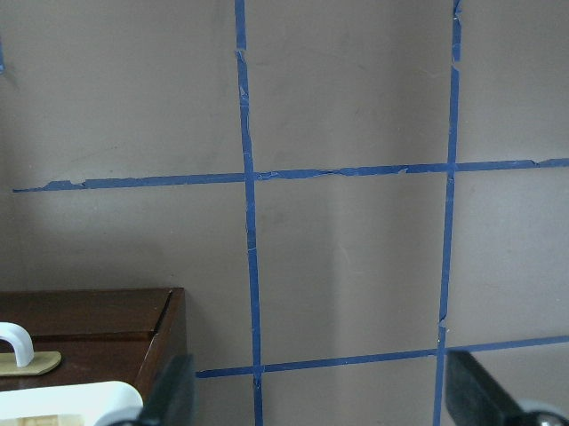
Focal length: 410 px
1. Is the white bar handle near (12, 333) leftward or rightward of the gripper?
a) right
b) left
b)
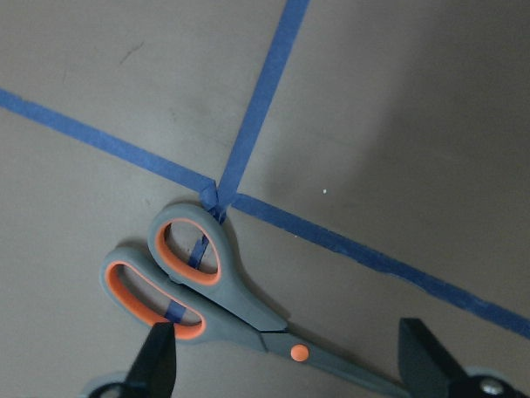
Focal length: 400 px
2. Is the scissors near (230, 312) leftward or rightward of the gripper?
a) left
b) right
a)
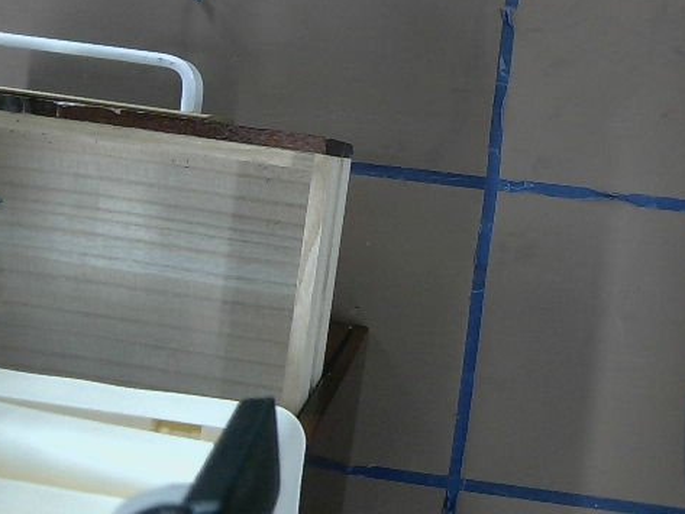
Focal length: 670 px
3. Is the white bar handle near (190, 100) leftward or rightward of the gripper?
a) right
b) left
b)
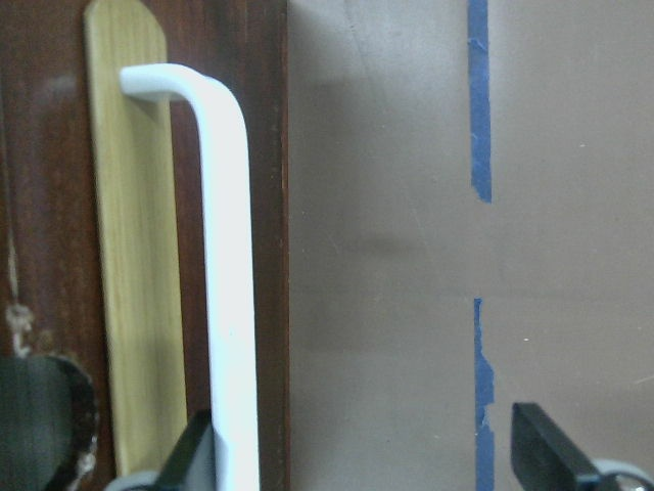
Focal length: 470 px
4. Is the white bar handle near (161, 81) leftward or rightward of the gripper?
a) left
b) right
a)
